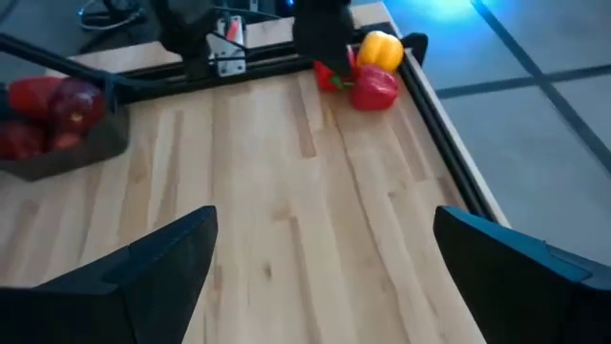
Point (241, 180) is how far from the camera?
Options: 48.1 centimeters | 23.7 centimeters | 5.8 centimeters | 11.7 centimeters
48.1 centimeters
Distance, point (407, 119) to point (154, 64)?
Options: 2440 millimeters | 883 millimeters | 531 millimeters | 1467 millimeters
531 millimeters
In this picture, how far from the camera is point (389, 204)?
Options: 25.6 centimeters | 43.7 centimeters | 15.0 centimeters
43.7 centimeters
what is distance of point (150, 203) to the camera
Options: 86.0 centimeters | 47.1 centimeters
47.1 centimeters
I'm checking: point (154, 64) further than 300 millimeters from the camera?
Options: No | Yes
Yes
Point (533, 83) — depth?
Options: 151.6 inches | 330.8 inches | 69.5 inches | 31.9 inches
69.5 inches
